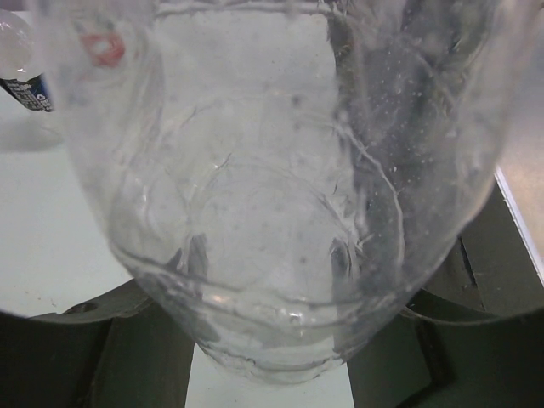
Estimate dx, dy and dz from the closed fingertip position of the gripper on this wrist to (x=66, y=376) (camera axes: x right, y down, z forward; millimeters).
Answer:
(-31, 10, -98)

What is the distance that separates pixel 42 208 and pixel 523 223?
49.4cm

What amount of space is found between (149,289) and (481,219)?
0.334 meters

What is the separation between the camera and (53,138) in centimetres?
39.7

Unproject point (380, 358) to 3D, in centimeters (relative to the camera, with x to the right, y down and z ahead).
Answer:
(2.6, 3.9, 8.0)

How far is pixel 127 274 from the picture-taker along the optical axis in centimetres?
30.4

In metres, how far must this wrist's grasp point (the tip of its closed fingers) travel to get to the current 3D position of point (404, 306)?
0.080

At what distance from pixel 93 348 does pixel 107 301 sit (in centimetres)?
2.9

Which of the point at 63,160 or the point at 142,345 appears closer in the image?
the point at 142,345

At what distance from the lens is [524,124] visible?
0.392 m

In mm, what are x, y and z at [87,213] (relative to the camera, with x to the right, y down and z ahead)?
(-196, 14, 341)

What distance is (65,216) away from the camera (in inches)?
13.39

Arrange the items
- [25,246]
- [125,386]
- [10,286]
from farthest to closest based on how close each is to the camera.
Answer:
[25,246] → [10,286] → [125,386]

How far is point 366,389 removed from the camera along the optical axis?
92 millimetres

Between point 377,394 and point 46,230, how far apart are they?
360 mm

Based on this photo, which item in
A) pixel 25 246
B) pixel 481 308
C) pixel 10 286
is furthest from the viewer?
pixel 25 246

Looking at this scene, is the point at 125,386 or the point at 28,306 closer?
the point at 125,386

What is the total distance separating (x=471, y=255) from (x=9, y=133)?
1.761 ft

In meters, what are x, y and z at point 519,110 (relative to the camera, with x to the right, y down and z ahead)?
(0.301, -0.110, 0.404)

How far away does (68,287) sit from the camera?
30.1 centimetres

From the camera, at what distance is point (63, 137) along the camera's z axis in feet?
1.294

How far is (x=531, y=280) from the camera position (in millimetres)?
290

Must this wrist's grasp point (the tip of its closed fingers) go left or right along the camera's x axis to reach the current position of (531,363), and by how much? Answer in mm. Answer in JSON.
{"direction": "right", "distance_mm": 32}

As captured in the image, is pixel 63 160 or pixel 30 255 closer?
pixel 30 255

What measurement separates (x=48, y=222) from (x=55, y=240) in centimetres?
2.6

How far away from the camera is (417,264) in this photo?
0.299 metres

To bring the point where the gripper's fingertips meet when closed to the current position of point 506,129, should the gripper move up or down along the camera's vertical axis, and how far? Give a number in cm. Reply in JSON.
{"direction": "up", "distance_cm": 10.2}
